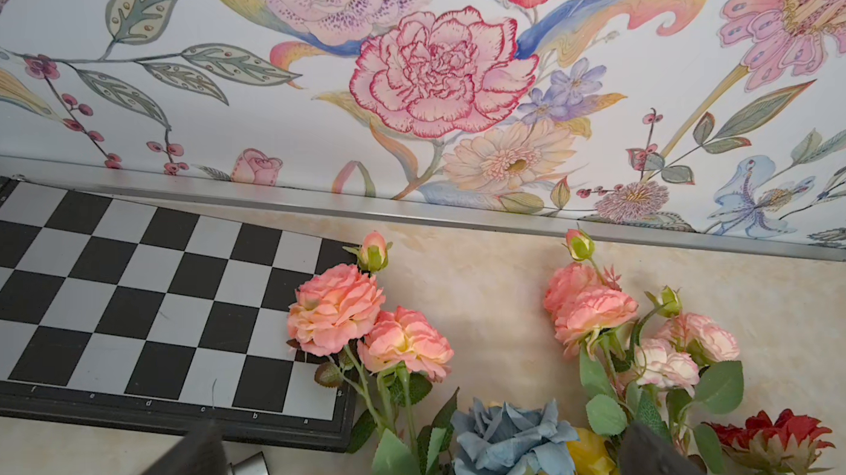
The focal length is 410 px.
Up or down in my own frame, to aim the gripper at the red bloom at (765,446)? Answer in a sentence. For pointing at the red bloom at (765,446), the required vertical shift in the gripper's frame is down.
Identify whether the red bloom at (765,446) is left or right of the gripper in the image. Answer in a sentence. For the red bloom at (765,446), it's right.
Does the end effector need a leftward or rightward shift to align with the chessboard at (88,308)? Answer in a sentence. It's left for the chessboard at (88,308).
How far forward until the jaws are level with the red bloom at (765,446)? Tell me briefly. 16.4 cm or so.
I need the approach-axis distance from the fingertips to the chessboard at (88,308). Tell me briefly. Around 17.8 cm to go.
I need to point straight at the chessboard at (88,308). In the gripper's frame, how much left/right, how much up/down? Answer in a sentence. Move the gripper 24.8 cm to the left and 10.4 cm down.
